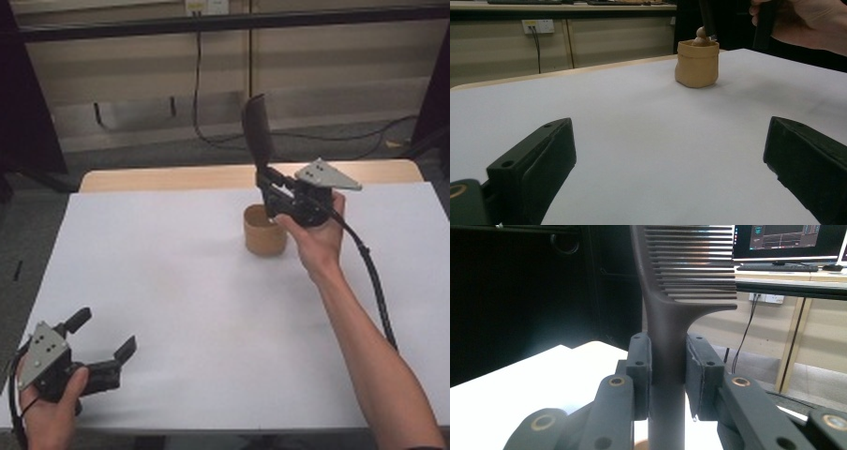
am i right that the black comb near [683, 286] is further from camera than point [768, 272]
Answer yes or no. No
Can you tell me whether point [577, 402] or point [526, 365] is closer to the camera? Point [577, 402]
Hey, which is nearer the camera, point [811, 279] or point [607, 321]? Point [811, 279]
